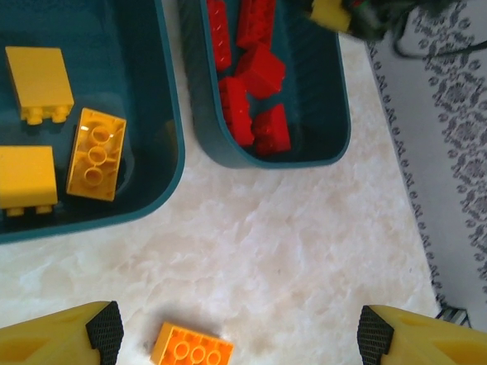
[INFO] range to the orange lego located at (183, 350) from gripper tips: 196mm
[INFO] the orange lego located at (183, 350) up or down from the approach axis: down
